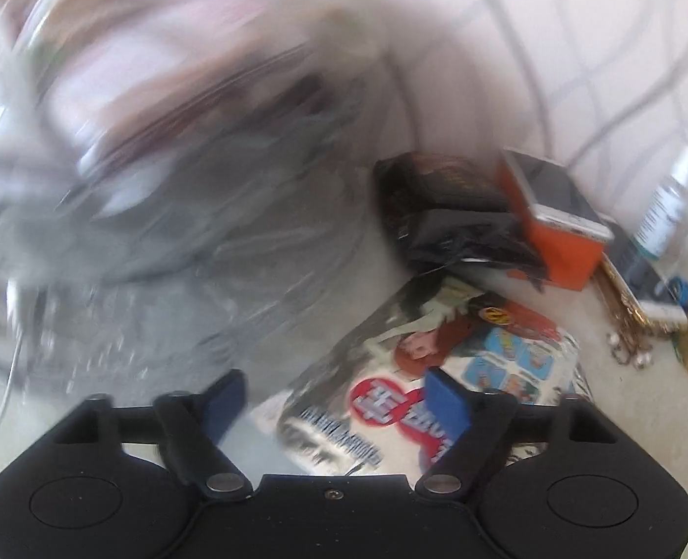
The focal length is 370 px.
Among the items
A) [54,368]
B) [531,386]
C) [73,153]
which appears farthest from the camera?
[531,386]

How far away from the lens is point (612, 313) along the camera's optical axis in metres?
0.217

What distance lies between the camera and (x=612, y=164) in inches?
10.85

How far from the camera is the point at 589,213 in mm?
214

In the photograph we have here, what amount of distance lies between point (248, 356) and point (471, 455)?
0.126 m

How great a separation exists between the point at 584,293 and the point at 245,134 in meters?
0.257

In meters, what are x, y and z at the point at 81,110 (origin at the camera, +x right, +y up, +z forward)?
(-0.073, 0.048, 0.075)

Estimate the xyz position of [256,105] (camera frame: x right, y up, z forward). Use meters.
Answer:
(-0.026, 0.053, 0.101)

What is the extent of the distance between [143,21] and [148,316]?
0.465ft

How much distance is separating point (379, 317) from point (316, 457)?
0.084m

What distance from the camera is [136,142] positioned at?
0.075m

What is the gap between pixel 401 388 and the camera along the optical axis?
0.160 metres

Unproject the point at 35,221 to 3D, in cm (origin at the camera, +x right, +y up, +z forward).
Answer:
(-8.7, 1.7, 7.5)

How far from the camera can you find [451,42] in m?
0.247

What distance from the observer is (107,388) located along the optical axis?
139mm

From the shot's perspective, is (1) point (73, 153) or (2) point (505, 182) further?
(2) point (505, 182)

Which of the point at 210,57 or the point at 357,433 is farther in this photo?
the point at 357,433

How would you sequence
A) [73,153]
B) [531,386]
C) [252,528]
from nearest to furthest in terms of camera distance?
[252,528] → [73,153] → [531,386]

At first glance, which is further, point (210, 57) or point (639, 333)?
point (639, 333)

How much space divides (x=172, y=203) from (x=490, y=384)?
156mm

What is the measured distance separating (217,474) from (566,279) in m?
0.253

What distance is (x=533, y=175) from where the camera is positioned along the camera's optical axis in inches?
9.65

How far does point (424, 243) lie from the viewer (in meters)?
0.180
